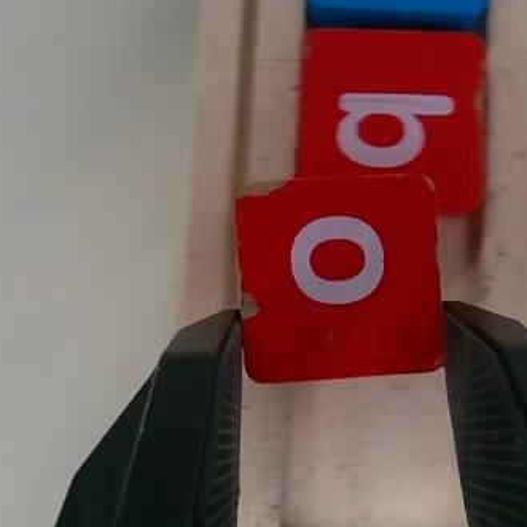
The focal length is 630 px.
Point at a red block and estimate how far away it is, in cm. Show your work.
Position in the image: (336, 250)
Edge pixels: (333, 179), (346, 376)
Size in the image = √((346 - 333)² + (376 - 179)²) = 197 px
Actual size ≈ 3.0 cm
Depth = focal length × actual size / size in the image = 630 × 3.0 / 197 = 9.6 cm
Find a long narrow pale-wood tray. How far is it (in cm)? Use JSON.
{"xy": [349, 515], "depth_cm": 11.1}
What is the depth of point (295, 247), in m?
0.097
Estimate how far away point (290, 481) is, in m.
0.112
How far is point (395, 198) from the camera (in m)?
0.097
